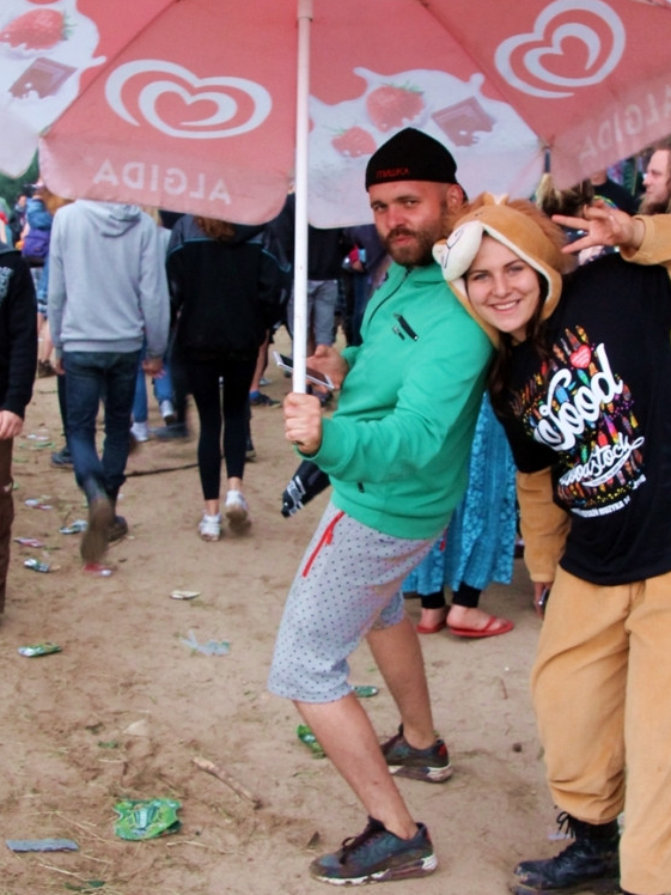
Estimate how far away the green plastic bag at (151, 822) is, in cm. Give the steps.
Opposite edges: (113, 824), (179, 820)
Real size ≈ 20.5 cm
Size in pixels = √((179 - 113)² + (824 - 820)²) = 66 px
Focal length ≈ 1180 px
Distance from the camera = focal length × real size / size in pixels = 1180 × 20.5 / 66 = 366.5 cm
